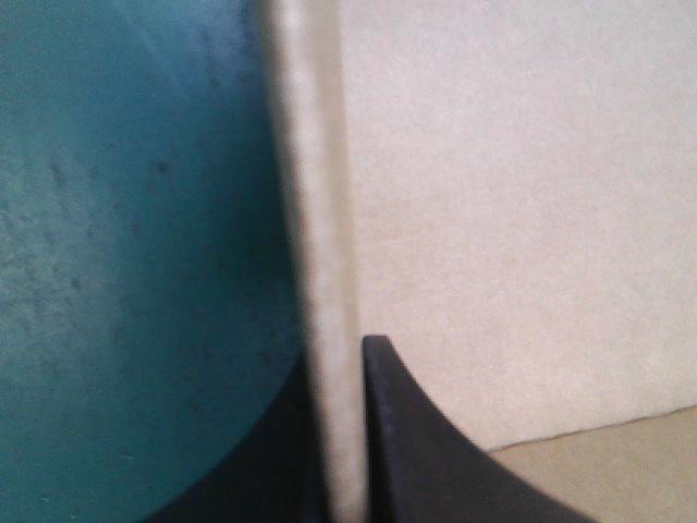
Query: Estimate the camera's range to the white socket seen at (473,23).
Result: I can't see the white socket here.
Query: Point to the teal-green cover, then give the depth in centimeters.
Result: (132,274), 15.3 cm
